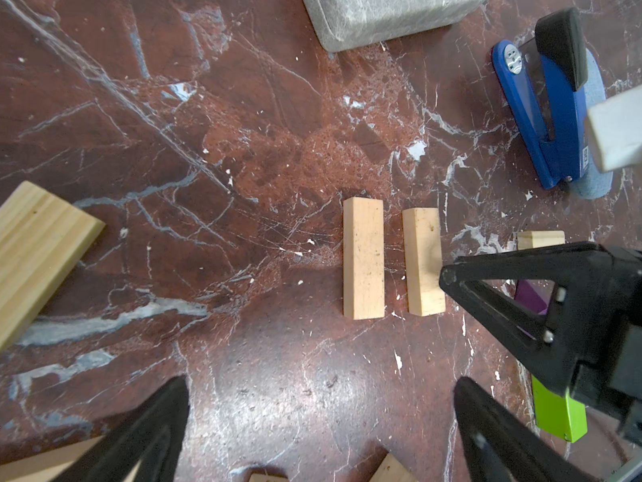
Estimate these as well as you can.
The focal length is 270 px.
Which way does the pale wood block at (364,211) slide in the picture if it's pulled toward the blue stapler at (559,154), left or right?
right
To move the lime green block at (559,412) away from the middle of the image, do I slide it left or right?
right
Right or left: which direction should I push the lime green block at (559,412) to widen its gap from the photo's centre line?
right
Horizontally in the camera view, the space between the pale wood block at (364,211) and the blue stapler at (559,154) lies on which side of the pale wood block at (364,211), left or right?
right
